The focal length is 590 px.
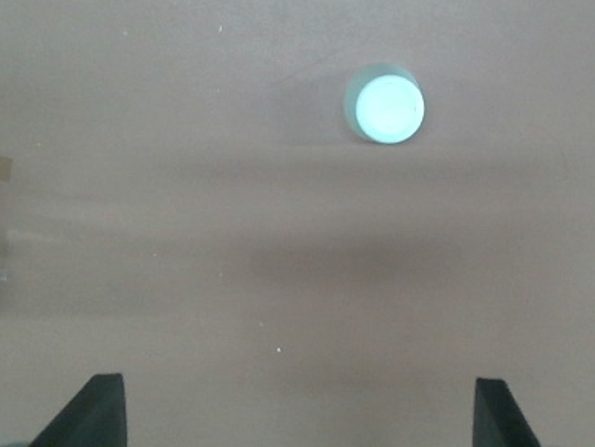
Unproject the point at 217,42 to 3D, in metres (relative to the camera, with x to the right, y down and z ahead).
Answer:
(-0.074, -0.170, 0.550)

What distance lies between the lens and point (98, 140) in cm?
58.3

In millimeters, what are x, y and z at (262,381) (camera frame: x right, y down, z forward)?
(-36, 165, 642)

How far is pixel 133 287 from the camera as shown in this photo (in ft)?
2.041

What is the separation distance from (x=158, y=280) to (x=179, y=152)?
135 mm

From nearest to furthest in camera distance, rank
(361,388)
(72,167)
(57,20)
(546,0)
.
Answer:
(546,0), (57,20), (72,167), (361,388)

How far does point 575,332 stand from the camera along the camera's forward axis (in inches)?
23.86

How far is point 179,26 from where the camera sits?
21.60 inches

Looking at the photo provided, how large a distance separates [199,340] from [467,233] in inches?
11.65

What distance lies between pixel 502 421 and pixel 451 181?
1.532 feet

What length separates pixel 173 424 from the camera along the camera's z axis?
662 millimetres

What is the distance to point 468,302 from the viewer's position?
0.604m

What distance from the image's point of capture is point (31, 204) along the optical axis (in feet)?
1.985

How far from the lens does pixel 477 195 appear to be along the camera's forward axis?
573 mm

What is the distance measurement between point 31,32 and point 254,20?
0.210 metres

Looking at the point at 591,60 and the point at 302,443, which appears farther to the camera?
the point at 302,443

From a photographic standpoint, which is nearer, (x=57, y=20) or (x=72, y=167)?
(x=57, y=20)

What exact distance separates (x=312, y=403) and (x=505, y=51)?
16.15 inches

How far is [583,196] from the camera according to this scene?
0.567m

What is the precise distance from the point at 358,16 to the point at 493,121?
164 millimetres

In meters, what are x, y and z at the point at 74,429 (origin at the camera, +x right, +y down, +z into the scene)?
(-0.046, 0.043, 0.131)

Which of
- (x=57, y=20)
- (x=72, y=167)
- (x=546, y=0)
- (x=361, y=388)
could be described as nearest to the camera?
(x=546, y=0)

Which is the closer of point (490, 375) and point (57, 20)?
point (57, 20)
